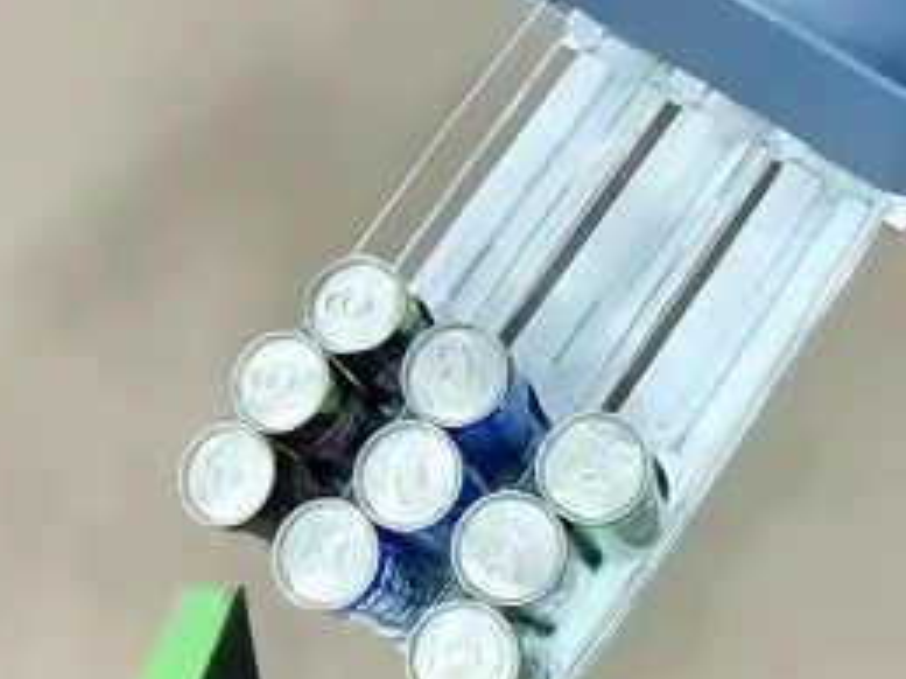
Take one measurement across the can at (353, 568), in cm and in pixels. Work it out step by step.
Real span ≈ 4.4 cm
Endpoints: (325, 611), (378, 533)
Apparent span = √((378 - 325)² + (611 - 533)²) = 94 px
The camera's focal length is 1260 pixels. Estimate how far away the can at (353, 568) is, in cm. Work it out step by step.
Distance = focal length × real span / apparent span = 1260 × 4.4 / 94 = 59.0 cm
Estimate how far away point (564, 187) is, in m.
0.759
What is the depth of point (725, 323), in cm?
71.6
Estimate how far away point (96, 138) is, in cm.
82.7
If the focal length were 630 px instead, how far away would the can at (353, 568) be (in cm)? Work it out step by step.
Distance = focal length × real span / apparent span = 630 × 4.4 / 94 = 29.5 cm
